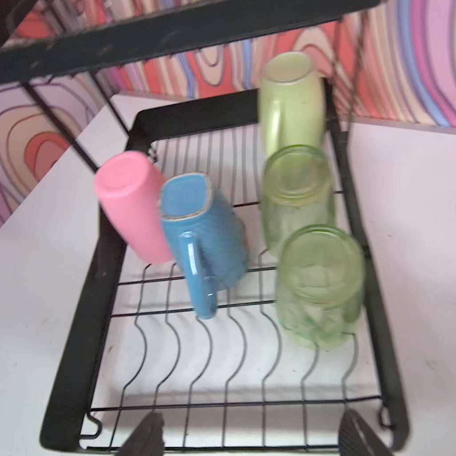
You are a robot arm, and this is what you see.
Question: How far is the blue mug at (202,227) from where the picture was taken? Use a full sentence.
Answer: From where the picture was taken, the blue mug at (202,227) is about 25.7 cm away.

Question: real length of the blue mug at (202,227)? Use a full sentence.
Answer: Along its longest axis, the blue mug at (202,227) measures 11.5 cm.

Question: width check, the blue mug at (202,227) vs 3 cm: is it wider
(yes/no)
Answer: yes

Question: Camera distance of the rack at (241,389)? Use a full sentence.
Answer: Relative to the camera, the rack at (241,389) sits at a depth of 28.4 cm.

